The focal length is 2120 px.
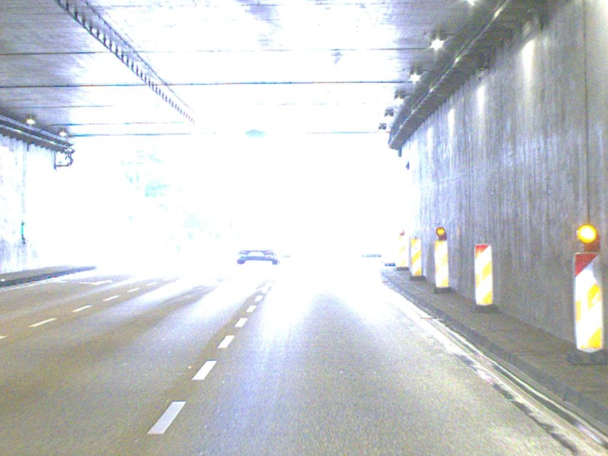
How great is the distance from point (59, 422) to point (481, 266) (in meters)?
27.9

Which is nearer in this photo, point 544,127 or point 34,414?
point 34,414

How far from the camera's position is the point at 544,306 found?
104 feet

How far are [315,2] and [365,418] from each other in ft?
57.3

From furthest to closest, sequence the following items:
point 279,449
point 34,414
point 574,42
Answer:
1. point 574,42
2. point 34,414
3. point 279,449

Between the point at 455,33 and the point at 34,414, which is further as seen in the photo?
the point at 455,33

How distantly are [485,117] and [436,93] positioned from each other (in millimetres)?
13829

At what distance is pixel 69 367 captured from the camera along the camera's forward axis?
76.2ft

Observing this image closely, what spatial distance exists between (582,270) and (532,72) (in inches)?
269

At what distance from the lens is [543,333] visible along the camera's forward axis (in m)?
28.3

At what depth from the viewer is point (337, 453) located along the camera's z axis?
14.7m

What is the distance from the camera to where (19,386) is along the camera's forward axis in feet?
66.2

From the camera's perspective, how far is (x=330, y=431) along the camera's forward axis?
16144 millimetres

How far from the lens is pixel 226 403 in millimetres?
19032

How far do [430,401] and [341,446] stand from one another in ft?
14.1

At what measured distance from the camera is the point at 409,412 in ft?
59.1

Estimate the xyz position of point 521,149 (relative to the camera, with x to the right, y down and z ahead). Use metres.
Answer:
(3.63, -1.30, 35.39)

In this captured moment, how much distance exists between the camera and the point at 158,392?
19.7m

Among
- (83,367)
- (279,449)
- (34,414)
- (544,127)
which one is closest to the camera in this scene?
(279,449)

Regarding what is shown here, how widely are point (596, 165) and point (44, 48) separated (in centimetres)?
1927

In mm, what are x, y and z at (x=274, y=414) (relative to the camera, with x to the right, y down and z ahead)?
(-244, 1531, 17560)

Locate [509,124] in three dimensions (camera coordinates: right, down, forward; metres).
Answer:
(3.68, -1.85, 38.03)

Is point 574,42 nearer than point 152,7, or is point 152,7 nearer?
point 574,42
